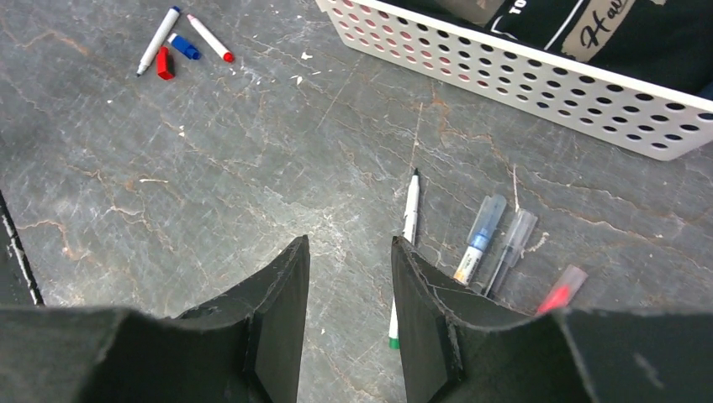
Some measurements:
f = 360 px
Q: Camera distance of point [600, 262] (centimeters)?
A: 24 cm
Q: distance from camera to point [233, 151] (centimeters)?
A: 34 cm
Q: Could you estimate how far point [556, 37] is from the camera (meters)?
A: 0.21 m
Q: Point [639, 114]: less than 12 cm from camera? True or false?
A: false
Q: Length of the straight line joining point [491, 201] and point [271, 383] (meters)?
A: 0.22 m
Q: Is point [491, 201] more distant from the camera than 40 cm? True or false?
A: false
